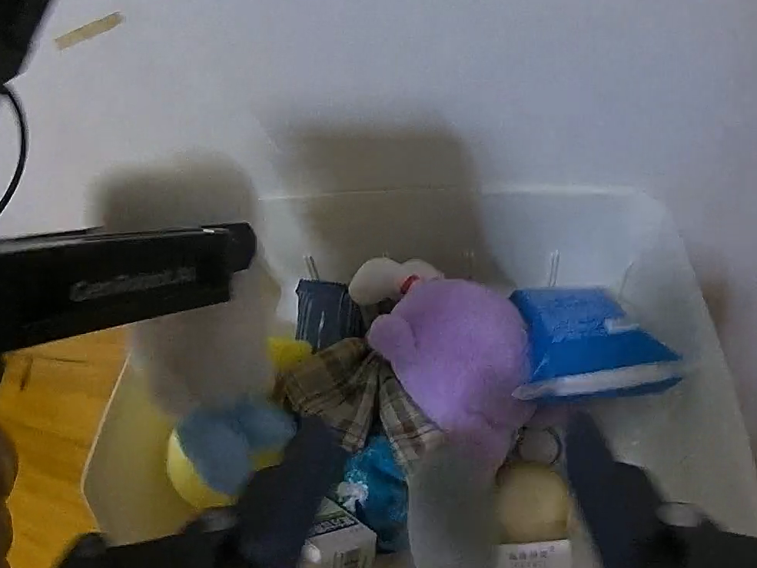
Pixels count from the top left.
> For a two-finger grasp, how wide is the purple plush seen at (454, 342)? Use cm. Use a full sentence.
A gripper closing on the purple plush seen at (454, 342) needs an opening of about 8.5 cm.
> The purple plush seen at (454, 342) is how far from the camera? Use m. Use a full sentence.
The purple plush seen at (454, 342) lies at roughly 0.219 m from the camera.
